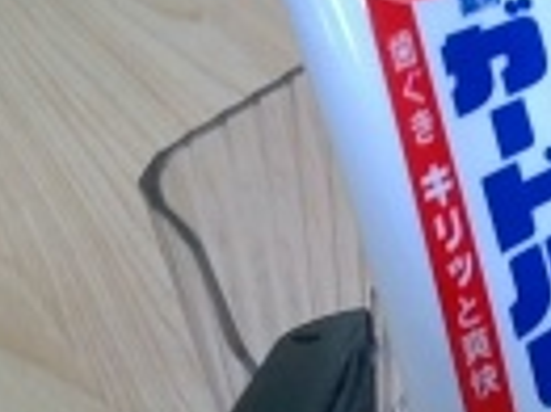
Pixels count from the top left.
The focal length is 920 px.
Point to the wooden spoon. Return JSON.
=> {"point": null}
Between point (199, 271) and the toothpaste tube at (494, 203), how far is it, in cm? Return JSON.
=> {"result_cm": 4.1}
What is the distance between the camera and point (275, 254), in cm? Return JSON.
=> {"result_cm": 15.8}
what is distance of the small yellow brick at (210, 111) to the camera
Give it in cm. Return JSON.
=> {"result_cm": null}
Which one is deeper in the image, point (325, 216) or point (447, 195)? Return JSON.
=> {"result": "point (325, 216)"}
